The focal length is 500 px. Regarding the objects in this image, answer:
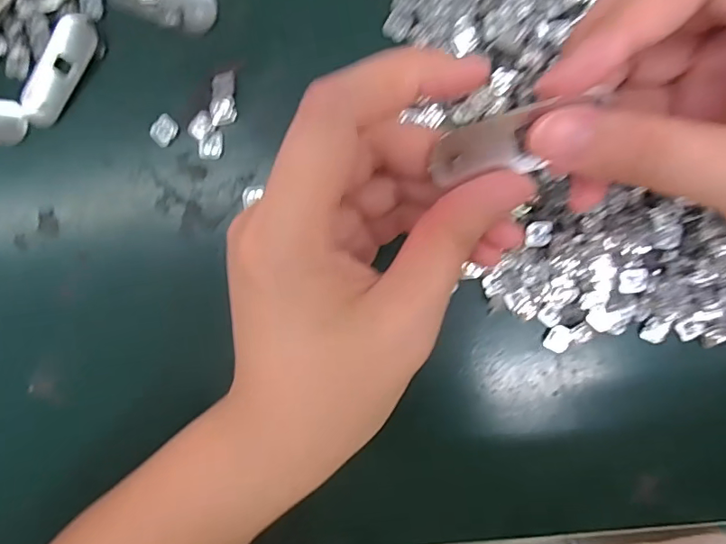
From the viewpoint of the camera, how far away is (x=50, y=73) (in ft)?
0.701

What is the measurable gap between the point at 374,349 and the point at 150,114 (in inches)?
6.25

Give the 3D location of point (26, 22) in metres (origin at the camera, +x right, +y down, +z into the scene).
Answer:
(-0.148, -0.110, 0.210)

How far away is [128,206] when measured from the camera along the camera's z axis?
0.743 ft

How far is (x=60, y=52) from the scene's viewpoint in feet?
0.697

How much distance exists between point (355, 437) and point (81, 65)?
198 millimetres

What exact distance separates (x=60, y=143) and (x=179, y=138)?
0.185ft

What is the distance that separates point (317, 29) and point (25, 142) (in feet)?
0.471

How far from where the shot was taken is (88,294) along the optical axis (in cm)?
23.5

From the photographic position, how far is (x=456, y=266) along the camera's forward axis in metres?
0.148

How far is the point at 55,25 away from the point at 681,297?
304 mm

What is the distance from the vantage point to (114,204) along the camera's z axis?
226mm

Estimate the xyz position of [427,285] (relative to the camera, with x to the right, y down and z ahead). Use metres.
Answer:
(0.018, 0.004, 0.143)

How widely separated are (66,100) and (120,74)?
0.091 ft

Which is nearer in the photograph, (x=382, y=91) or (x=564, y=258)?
(x=382, y=91)

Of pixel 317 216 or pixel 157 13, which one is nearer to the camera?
pixel 317 216

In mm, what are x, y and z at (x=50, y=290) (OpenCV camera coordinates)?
(-153, 9, 234)

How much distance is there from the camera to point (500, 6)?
216 millimetres

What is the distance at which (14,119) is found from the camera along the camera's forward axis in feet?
0.713

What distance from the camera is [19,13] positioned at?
20.9cm

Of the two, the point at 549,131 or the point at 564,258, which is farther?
the point at 564,258
